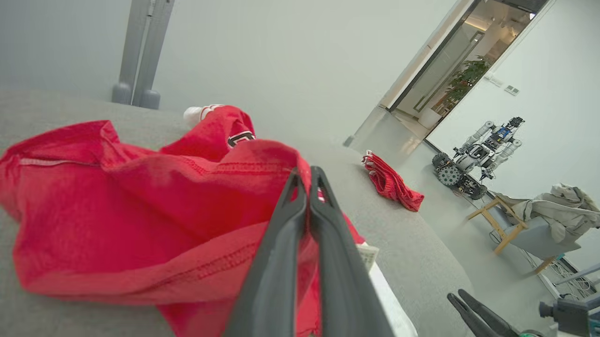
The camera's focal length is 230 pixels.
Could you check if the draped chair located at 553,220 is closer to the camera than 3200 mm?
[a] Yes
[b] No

[a] Yes

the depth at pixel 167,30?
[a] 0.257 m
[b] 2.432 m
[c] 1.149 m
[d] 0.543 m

[d] 0.543 m

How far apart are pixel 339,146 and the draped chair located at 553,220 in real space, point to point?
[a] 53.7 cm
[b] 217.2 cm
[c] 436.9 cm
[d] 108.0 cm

[b] 217.2 cm

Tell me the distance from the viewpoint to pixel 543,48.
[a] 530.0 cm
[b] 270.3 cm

[b] 270.3 cm

